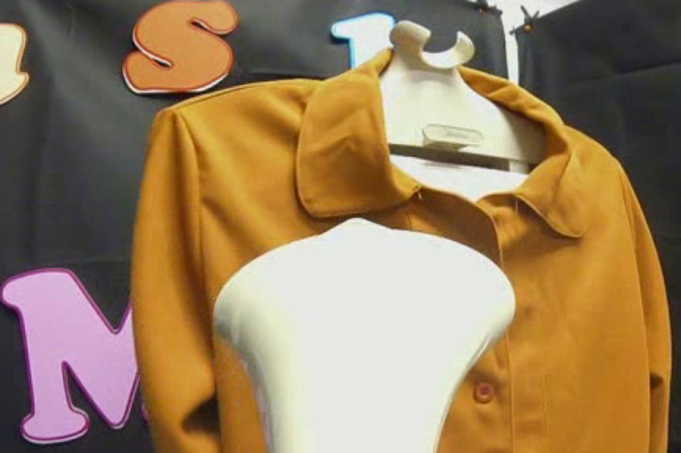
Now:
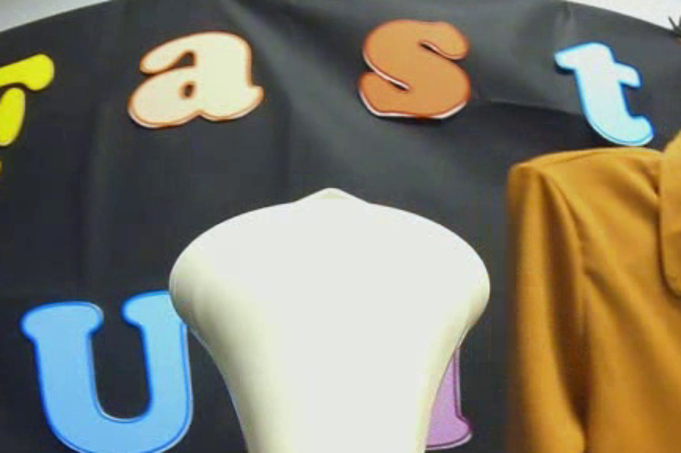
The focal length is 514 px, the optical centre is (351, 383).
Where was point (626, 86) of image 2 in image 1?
hidden
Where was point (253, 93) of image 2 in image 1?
[20, 79]
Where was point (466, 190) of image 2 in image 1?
hidden
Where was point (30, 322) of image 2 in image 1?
out of view
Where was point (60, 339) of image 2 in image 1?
out of view
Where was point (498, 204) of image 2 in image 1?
hidden
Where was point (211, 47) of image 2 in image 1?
out of view
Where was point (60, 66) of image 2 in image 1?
out of view
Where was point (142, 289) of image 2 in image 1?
out of view
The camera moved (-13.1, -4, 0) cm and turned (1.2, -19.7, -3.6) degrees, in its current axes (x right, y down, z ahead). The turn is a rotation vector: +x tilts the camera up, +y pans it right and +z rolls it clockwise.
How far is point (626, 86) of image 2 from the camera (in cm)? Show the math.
Same point in image 1: hidden, so can't triangulate
Estimated depth ≈ 77.6 cm
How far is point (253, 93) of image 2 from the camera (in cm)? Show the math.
Same point in image 1: (20, 79)
Lens distortion: too large to triangulate
Estimated depth ≈ 73.8 cm
